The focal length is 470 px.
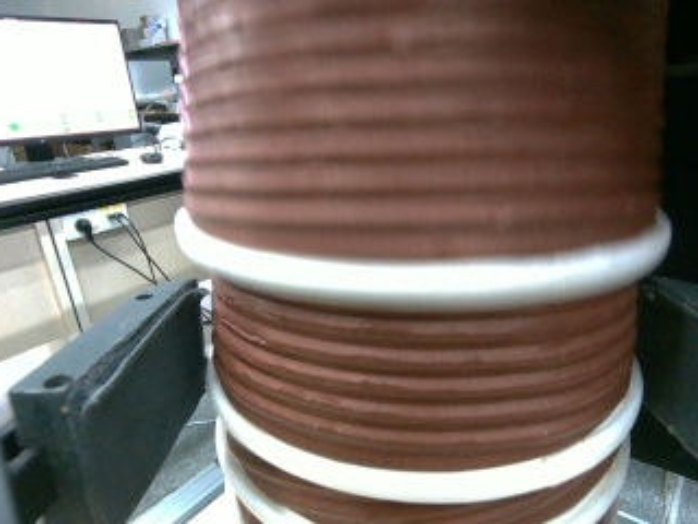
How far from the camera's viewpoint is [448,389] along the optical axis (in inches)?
2.05

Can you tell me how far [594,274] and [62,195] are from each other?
0.986 meters

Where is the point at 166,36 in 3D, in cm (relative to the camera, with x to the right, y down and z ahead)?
(-210.7, -263.0, 561.2)

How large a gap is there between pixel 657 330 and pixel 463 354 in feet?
0.175

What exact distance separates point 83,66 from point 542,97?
1871mm

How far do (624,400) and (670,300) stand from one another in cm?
2.5

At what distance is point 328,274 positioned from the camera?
0.169 ft

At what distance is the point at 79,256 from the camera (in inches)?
53.92

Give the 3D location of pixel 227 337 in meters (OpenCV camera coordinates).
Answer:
(-0.017, 0.010, 0.067)

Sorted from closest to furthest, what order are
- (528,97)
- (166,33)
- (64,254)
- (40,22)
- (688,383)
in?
1. (528,97)
2. (688,383)
3. (64,254)
4. (40,22)
5. (166,33)

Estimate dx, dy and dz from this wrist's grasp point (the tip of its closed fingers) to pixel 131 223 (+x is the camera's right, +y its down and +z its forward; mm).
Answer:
(-660, -120, 1334)

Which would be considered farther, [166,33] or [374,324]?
[166,33]

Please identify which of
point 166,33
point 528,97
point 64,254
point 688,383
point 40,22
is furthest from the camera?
point 166,33

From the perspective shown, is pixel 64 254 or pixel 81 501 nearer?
pixel 81 501

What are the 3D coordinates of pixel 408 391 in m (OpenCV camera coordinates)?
(0.007, 0.015, 0.053)

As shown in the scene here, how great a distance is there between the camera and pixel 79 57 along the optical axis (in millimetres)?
1566

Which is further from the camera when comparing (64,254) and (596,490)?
(64,254)

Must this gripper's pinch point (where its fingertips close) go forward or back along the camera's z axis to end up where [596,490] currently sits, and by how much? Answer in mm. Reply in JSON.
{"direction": "back", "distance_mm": 47}

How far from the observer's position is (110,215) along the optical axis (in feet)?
4.568

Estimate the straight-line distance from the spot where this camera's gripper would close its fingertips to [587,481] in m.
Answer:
0.057

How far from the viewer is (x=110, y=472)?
6.7 cm

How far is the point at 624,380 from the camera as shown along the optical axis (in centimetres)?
6.5

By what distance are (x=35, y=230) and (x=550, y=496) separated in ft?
4.880

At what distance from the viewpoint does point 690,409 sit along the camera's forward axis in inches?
2.98

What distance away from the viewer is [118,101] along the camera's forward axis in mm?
1668

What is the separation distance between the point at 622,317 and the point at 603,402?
0.038 feet

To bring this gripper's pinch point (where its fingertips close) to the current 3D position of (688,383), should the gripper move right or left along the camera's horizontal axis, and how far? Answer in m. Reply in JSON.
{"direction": "right", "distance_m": 0.039}
